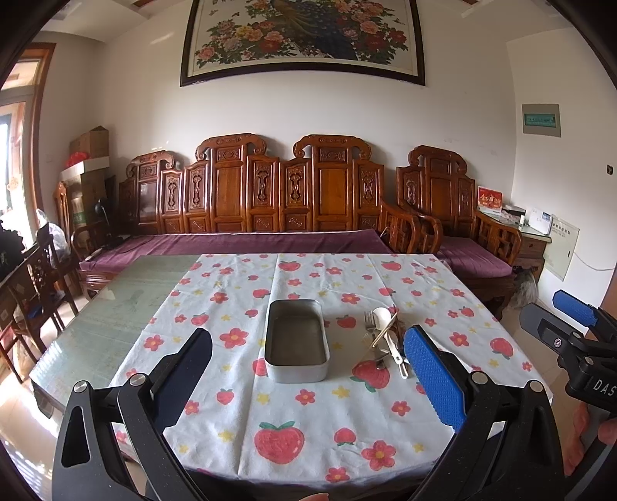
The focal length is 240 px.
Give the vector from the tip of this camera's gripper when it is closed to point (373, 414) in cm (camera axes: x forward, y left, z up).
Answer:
(21.2, -11.4, -23.2)

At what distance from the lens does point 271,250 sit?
49.04 inches

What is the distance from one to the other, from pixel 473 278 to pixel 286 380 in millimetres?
1120

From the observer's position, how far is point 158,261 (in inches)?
34.42

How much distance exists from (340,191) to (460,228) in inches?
38.18

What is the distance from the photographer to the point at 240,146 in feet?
4.655

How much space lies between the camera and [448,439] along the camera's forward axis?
10.48 inches

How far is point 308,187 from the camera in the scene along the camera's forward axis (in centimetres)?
149.6

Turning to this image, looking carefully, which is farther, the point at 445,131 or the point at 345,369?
the point at 445,131

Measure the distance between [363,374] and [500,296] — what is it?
129.5 centimetres

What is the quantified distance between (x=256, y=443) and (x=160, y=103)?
6.902 ft

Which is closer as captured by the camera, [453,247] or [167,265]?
[167,265]

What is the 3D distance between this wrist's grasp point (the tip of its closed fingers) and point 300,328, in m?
0.442

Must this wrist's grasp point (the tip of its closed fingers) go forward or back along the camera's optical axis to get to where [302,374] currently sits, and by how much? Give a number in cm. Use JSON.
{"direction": "forward", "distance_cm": 26.5}

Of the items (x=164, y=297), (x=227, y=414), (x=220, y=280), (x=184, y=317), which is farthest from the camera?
(x=220, y=280)

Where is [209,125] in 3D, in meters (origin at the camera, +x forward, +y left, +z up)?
(1.382, 0.704, 0.977)

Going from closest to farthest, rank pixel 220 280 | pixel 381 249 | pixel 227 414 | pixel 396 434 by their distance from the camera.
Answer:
pixel 396 434 → pixel 227 414 → pixel 220 280 → pixel 381 249

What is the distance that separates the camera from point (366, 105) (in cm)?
133.8

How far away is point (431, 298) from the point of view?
663 millimetres

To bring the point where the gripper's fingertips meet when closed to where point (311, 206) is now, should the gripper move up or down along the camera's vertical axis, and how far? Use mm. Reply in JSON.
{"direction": "up", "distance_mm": 397}

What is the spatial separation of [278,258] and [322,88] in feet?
4.081

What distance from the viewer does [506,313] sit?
1.176 meters

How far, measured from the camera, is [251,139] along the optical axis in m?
1.405

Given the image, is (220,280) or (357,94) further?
(357,94)

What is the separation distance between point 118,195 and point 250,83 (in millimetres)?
1387

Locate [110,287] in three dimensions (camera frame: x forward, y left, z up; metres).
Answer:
(0.673, 0.761, -0.096)

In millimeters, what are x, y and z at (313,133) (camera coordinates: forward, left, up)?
(1434, -34, 866)
